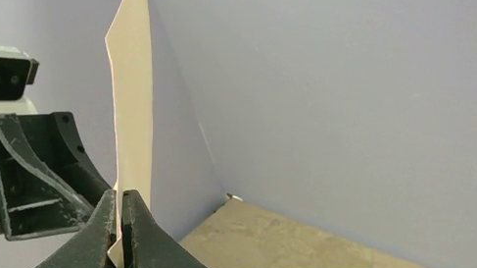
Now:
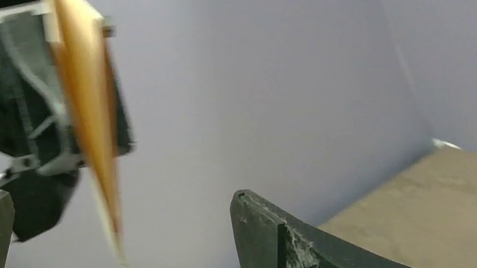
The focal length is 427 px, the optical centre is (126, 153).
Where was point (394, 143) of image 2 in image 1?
[199, 197]
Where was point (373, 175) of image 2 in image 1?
[185, 222]
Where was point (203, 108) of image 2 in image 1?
hidden
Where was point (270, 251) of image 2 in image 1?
on the gripper
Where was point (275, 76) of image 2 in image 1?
[111, 142]
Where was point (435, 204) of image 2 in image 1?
[228, 246]
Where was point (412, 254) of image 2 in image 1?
out of view
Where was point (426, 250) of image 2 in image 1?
out of view
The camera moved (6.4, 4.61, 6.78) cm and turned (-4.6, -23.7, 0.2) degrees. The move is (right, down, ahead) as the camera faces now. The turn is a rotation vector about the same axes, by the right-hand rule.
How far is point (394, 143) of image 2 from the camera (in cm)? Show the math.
In image 1: (199, 197)
Lens distortion: small
Without the rotation = (199, 197) rotated by (4.6, 23.7, -0.2) degrees = (407, 166)
Disparity in y = 166 - 143 = 23 px
Pixels from centre = 166 - 153 = 13 px
Depth = (focal length * move down - pixels from centre * move ahead) / disparity = (427 * 4.61 - 13 * 6.78) / 23 = (1968.47 - 88.14) / 23 = 1880.33 / 23 = 81.8 cm
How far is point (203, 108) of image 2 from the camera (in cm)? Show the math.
In image 1: hidden, so can't triangulate
Depth by eye: about 76.7 cm
